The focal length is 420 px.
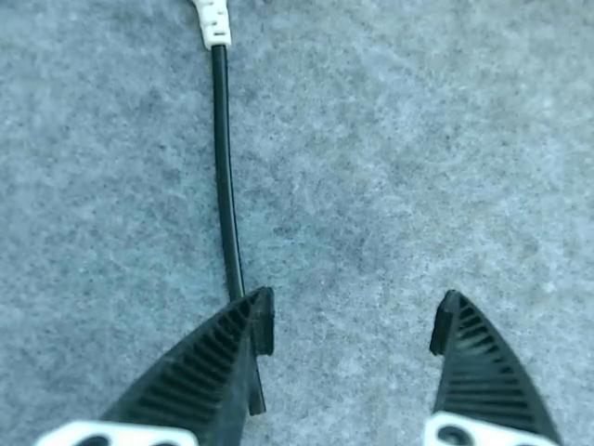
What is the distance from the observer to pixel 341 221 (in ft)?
0.498

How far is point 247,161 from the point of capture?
0.153 metres

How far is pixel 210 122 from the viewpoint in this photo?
0.155 metres

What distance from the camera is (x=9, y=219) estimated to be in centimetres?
14.7

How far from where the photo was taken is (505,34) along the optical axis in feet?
0.538

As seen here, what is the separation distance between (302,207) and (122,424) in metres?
0.092

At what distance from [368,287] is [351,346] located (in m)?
0.021

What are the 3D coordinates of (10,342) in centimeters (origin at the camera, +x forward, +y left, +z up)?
(14.3, 10.1, -4.1)

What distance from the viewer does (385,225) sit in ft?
0.499

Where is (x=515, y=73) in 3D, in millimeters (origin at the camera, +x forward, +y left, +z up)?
(162, -80, 57)

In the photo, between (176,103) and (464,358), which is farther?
(176,103)

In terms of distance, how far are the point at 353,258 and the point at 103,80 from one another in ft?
0.369

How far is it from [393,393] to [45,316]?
12.3 cm

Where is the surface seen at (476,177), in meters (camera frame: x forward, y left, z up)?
(0.156, -0.063, 0.017)

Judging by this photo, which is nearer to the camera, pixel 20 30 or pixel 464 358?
pixel 464 358

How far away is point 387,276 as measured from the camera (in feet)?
0.494

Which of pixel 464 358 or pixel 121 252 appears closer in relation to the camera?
pixel 464 358

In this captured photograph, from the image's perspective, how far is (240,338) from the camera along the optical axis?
104mm

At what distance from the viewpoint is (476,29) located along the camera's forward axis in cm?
16.4

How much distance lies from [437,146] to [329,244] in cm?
5.5

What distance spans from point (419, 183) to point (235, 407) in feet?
0.332
